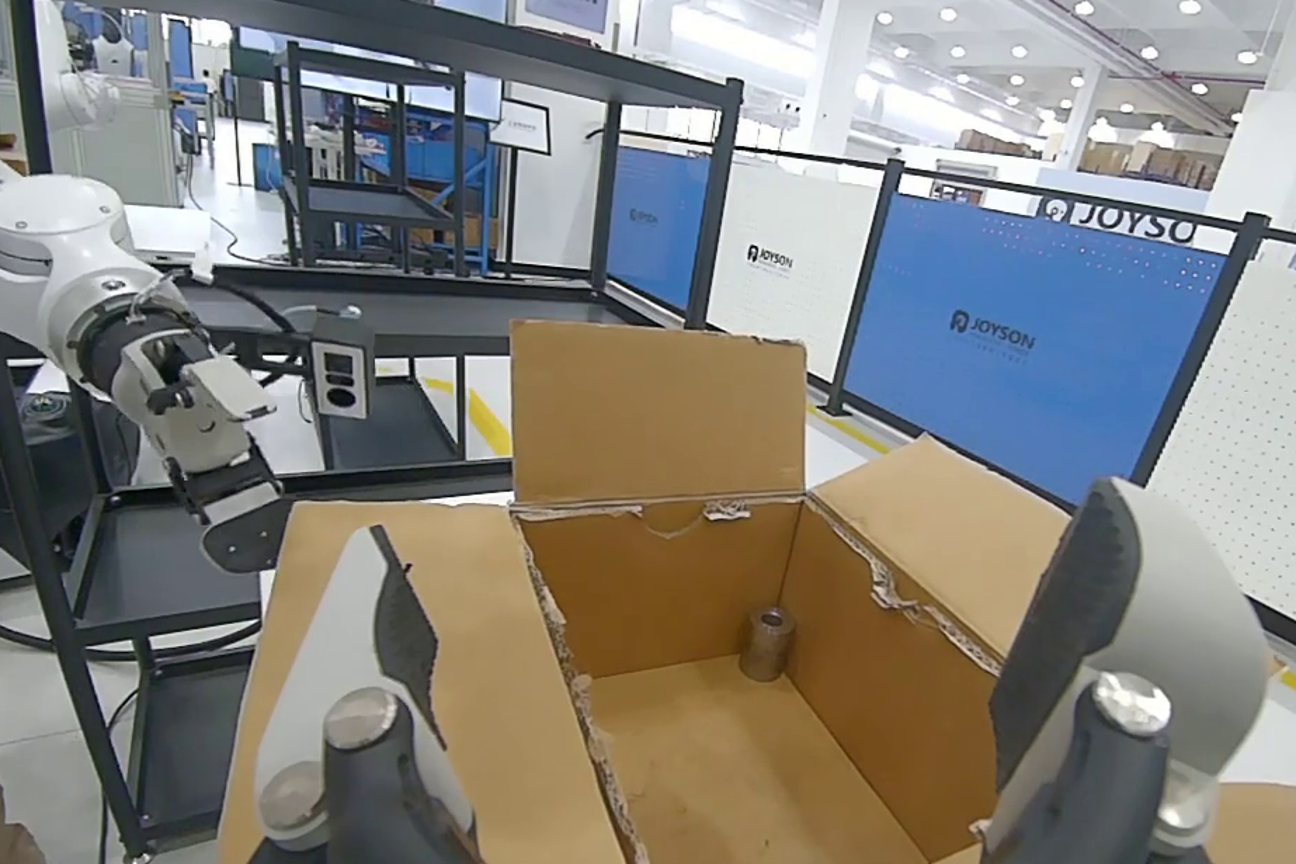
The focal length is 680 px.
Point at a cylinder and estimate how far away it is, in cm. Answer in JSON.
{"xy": [770, 645], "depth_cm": 54.8}
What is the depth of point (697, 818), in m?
0.434
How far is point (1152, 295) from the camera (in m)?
2.207
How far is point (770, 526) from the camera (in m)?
0.541
